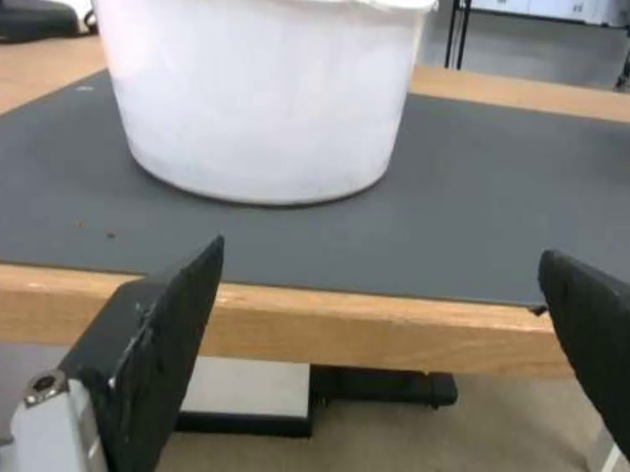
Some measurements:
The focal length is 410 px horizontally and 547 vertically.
### For the surface at (431,37) and the surface at (290,186), which is farther from the camera?
surface at (431,37)

### What depth does the camera see the surface at (393,314) at? Give it in metres. A rough figure will do. Number only.
0.19

### Would the surface at (83,258) be farther from the viewpoint than the surface at (221,216)? Reply YES or NO.
NO

